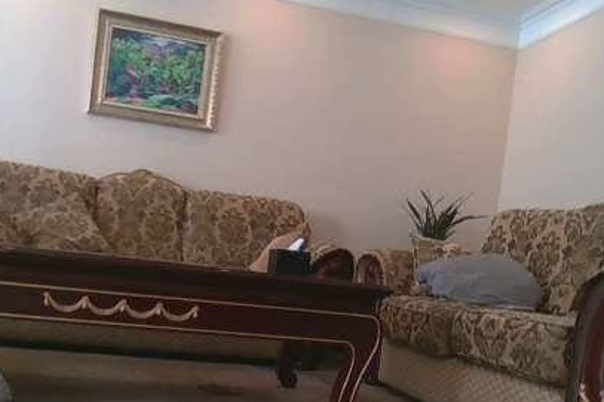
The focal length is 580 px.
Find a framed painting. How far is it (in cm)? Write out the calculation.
Pixel: (156, 66)
Edge pixels: (95, 61), (217, 79)
Size in pixels = √((217 - 95)² + (79 - 61)²) = 123 px
Real size ≈ 77.7 cm
Distance = focal length · real size / size in pixels = 580 · 77.7 / 123 = 366.4 cm
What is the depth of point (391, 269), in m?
2.813
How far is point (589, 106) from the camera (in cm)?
356.5
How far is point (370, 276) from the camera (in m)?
2.860
